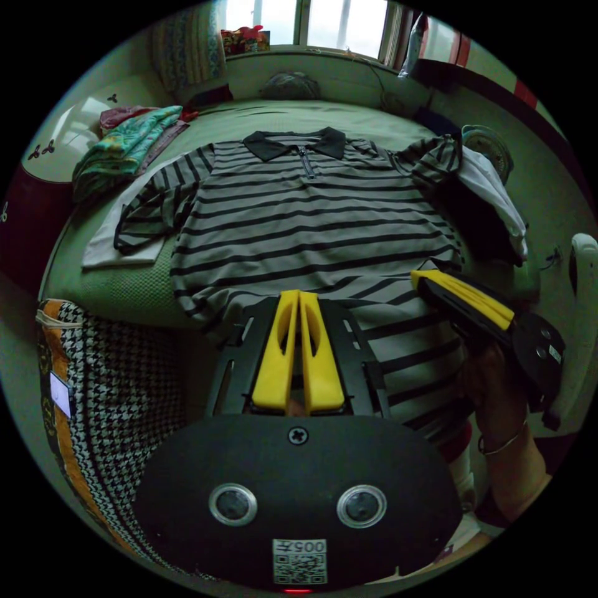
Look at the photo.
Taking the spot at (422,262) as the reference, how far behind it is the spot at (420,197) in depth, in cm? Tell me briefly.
4.3 cm more distance.
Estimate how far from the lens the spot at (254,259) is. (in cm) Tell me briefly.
Around 24.7 cm.
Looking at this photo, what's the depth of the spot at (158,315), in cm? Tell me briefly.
The spot at (158,315) sits about 24.6 cm away.
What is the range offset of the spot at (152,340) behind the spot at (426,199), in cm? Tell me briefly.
12.7 cm, approximately.
